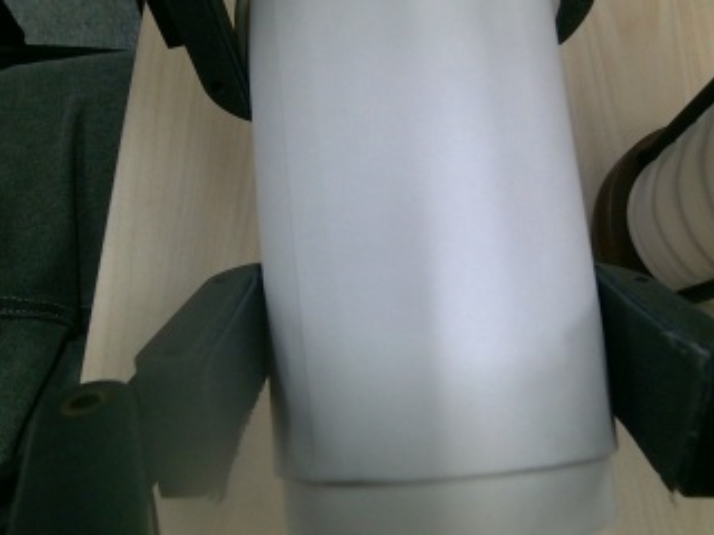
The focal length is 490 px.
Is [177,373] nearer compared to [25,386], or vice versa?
[177,373]

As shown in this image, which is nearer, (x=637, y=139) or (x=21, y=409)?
(x=637, y=139)

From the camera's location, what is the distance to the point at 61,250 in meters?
0.292

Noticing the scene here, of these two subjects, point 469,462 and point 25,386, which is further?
point 25,386

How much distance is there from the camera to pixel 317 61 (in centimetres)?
7.8

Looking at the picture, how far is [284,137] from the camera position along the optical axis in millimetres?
81

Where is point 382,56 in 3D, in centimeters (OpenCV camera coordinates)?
(0.4, -3.3, 7.5)

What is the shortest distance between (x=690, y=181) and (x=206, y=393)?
0.172 metres

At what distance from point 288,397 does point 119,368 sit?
0.471 feet

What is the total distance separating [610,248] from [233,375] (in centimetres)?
17.5

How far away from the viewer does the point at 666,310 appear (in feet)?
0.244

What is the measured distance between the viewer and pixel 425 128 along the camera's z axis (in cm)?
7.4

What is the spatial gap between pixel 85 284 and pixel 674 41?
0.357 meters

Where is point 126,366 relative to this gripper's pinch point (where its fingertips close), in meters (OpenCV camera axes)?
(-0.105, 0.033, 0.083)

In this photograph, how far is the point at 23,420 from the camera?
25.7 cm

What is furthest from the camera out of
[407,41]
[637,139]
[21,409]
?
[21,409]

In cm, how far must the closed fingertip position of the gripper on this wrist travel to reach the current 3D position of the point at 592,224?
13.6

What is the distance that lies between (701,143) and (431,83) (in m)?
0.138

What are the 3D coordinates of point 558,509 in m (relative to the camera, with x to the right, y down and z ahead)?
(0.029, 0.035, 0.068)

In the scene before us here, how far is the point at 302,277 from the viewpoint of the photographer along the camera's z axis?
7.8 centimetres

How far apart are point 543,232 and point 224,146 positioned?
17.7 cm

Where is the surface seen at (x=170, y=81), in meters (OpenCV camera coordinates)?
(-0.087, -0.087, 0.231)

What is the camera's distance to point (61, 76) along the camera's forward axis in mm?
310

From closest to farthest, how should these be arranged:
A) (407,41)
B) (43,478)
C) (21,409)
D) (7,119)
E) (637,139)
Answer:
(43,478)
(407,41)
(637,139)
(21,409)
(7,119)

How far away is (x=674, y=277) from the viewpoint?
6.93 inches

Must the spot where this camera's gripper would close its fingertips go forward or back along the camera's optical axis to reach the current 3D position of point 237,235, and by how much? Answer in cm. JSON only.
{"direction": "forward", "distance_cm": 9.8}

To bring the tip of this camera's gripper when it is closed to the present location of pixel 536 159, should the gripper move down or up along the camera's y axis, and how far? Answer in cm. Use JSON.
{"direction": "up", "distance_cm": 2.4}
